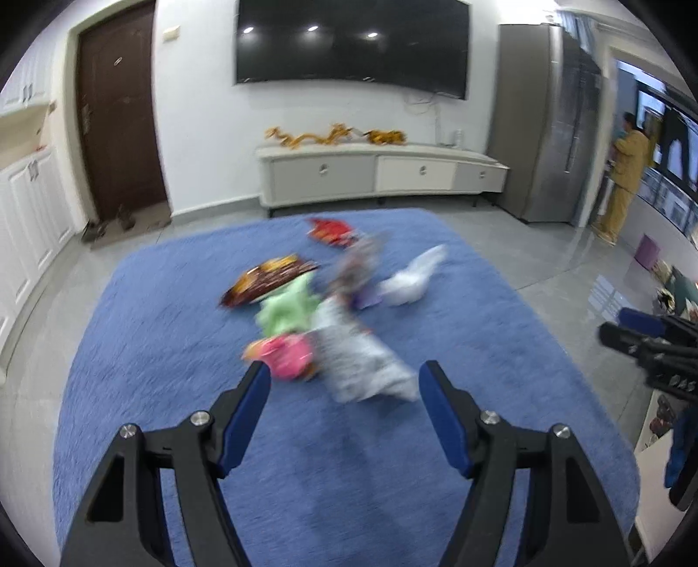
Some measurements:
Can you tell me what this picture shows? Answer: Two black gripper arms reach over a blue-covered surface with a pile of crumpled wrappers and bags, in a bright room with a wall-mounted screen, a low cabinet and a tall fridge.
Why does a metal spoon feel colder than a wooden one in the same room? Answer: Metal conducts heat away from your hand faster than wood does.
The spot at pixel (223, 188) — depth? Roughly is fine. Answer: 1.4 m
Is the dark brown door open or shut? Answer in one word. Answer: Shut
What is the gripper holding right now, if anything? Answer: nothing
